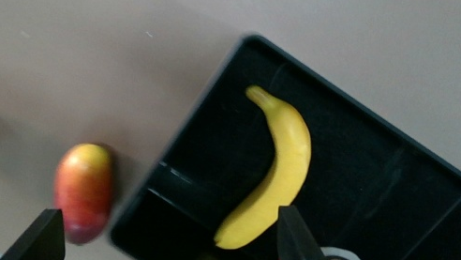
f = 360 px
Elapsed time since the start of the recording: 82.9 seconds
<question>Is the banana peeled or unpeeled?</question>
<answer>The banana is unpeeled.</answer>
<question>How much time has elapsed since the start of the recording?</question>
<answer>The elapsed time is 82.9 seconds.</answer>
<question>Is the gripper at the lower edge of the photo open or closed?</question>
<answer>The gripper is open.</answer>
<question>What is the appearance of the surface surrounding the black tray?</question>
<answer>The surrounding surface is plain and greyish-brown.</answer>
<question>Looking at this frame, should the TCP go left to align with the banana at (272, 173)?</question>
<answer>no</answer>
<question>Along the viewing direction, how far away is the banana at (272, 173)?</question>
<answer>roughly 39.6 centimeters</answer>
